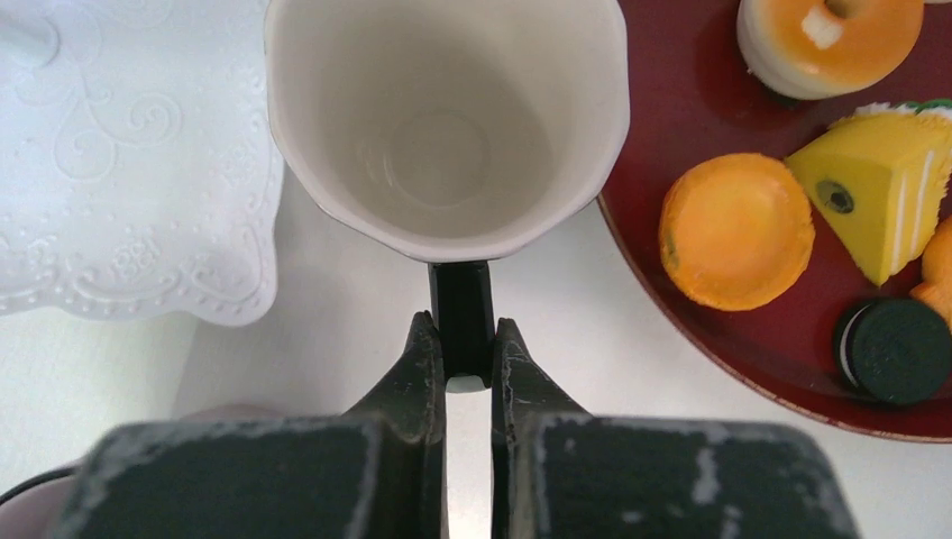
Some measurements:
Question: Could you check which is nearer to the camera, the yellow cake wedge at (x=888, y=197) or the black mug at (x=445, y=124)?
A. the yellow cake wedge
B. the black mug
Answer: B. the black mug

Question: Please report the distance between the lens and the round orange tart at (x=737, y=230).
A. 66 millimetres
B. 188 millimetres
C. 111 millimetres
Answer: B. 188 millimetres

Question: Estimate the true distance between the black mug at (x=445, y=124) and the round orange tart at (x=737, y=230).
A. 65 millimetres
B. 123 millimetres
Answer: B. 123 millimetres

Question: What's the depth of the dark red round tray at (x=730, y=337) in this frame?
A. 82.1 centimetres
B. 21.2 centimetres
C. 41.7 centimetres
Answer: B. 21.2 centimetres

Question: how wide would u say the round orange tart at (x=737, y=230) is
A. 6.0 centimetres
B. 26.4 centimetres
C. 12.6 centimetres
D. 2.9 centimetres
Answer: A. 6.0 centimetres

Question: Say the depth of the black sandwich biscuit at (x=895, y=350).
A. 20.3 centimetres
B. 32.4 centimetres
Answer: A. 20.3 centimetres

